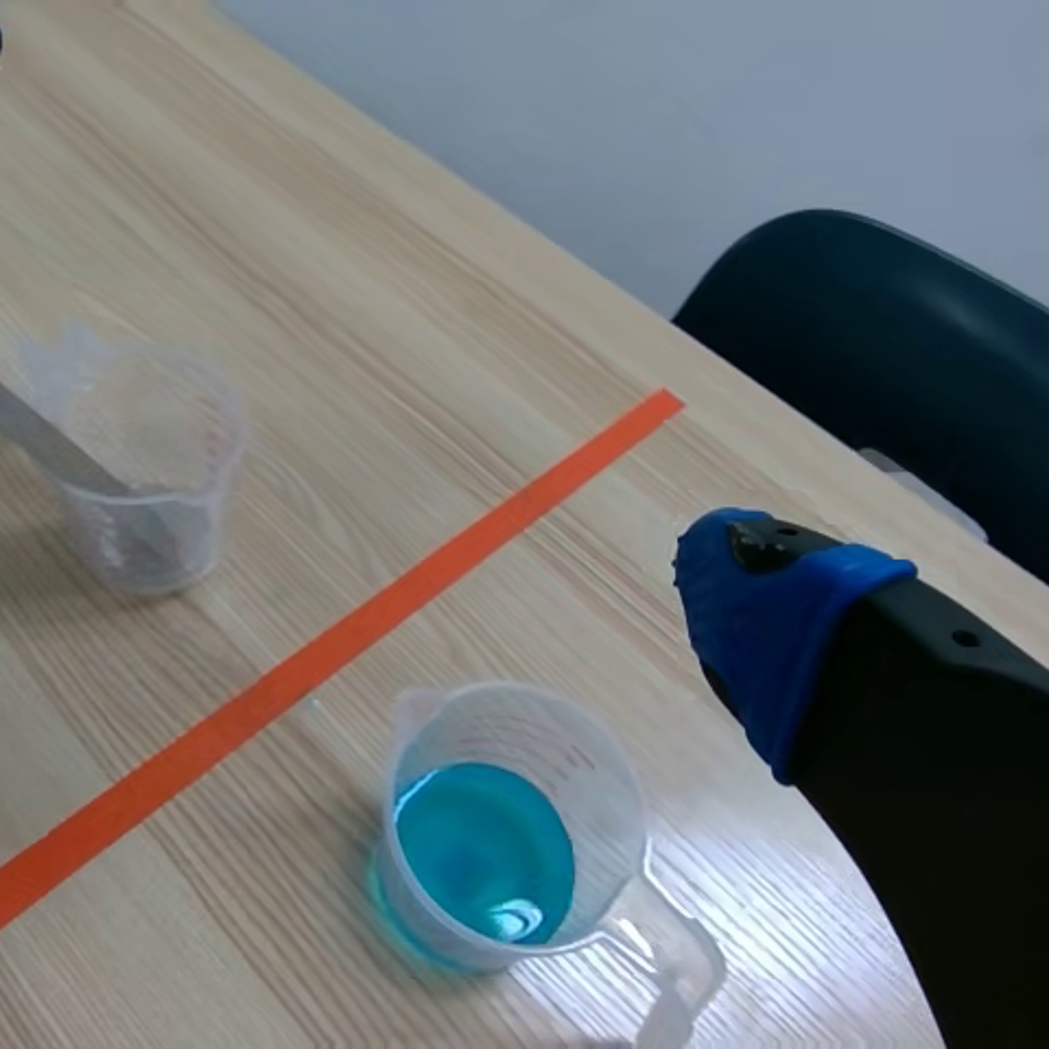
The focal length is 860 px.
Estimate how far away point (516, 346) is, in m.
0.576
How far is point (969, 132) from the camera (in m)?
0.924
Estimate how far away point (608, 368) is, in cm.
58.0
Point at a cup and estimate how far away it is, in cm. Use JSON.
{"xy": [512, 807], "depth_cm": 36.5}
